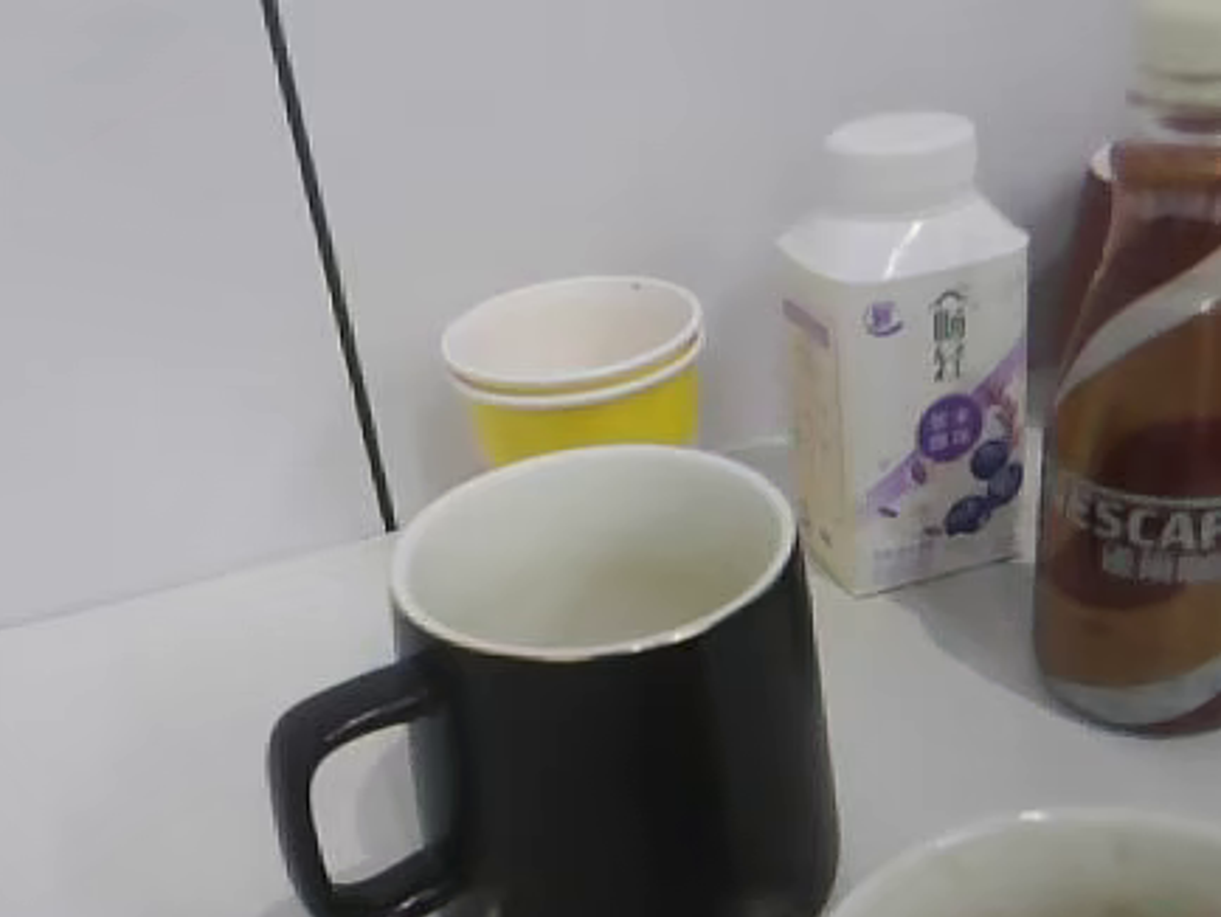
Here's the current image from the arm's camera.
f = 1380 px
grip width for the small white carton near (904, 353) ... 6 cm
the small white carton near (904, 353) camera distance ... 37 cm
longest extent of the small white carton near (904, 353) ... 13 cm
